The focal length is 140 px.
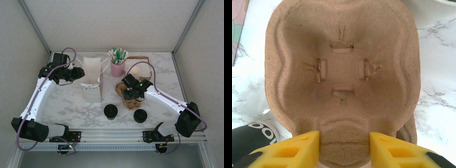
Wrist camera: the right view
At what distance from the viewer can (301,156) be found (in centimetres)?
6.1

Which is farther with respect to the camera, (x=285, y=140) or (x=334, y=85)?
(x=334, y=85)

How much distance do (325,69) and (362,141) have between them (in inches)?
3.02

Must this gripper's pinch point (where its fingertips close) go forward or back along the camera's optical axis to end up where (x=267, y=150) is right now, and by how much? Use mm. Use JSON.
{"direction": "back", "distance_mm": 28}

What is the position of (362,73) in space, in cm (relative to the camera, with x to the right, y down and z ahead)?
(1.8, -1.1, 13.7)

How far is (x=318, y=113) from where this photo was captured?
100 mm

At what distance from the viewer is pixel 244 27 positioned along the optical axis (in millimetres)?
212

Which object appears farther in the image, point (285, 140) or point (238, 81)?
point (238, 81)

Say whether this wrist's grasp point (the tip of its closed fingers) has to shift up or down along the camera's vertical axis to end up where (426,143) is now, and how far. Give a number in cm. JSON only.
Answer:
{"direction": "down", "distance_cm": 5.7}

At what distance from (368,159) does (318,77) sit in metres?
0.079

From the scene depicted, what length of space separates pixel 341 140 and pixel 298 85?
0.050 metres

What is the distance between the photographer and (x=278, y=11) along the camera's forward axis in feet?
0.282

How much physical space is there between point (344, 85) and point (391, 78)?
5.1 centimetres

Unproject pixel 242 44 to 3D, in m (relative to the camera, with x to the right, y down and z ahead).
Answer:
(-0.160, -0.064, 0.215)

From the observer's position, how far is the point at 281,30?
87 mm

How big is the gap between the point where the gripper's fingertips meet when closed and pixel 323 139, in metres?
0.015

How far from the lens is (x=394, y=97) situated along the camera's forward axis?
98 mm

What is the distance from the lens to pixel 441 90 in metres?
0.207

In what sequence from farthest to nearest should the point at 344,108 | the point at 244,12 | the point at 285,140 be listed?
the point at 244,12 → the point at 344,108 → the point at 285,140

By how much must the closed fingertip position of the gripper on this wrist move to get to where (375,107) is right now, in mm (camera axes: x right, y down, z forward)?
(24, -18, 13)

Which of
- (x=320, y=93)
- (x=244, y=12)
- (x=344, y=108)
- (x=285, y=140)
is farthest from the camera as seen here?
(x=244, y=12)

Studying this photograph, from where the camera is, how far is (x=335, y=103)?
116 millimetres

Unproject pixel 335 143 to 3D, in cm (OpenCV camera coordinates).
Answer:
(-0.5, 3.6, 8.6)

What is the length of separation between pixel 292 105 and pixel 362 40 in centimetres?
8.0

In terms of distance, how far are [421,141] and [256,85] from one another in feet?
0.906

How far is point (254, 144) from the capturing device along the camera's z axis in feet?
0.562
